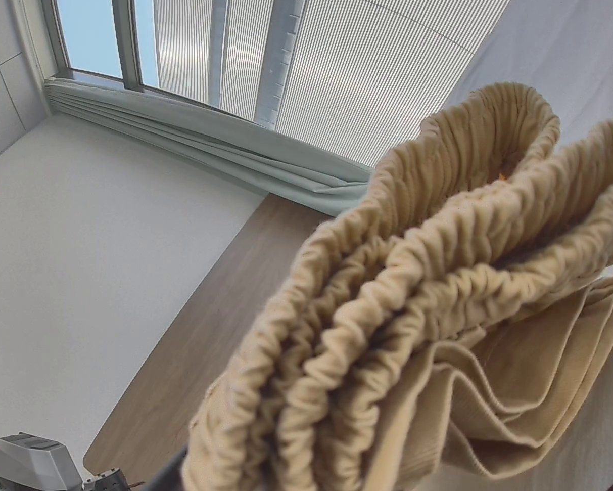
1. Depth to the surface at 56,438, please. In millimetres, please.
approx. 524 millimetres
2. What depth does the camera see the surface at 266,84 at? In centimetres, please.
approx. 109.5 centimetres
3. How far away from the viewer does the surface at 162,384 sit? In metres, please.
approx. 0.756 metres
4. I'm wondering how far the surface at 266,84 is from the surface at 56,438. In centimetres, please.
approx. 170.4 centimetres
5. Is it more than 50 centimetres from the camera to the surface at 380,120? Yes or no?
yes
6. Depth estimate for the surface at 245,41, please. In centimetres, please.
approx. 98.0 centimetres
